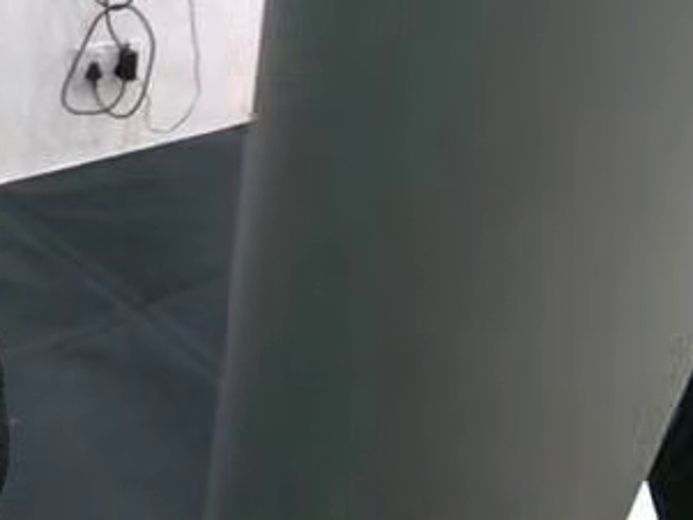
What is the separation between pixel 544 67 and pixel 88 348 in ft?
1.258

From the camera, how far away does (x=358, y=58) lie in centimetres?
5.9

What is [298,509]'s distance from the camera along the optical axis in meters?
0.071

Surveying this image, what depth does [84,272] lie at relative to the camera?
46.5cm

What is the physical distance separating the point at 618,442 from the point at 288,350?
0.025 metres

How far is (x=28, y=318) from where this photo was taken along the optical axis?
0.421 metres

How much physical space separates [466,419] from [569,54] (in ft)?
0.083

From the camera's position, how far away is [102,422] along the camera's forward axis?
0.374m

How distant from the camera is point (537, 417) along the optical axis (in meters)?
0.067

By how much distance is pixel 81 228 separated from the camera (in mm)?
502

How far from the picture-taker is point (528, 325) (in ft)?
0.207

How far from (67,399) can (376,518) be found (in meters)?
0.333

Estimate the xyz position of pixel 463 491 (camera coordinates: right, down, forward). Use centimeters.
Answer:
(0.8, 1.7, 6.9)

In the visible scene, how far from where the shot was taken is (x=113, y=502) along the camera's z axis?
1.104 ft

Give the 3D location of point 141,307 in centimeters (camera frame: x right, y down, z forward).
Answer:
(-10.1, 2.3, 45.1)

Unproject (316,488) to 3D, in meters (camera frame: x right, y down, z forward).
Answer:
(-0.002, 0.017, 0.070)
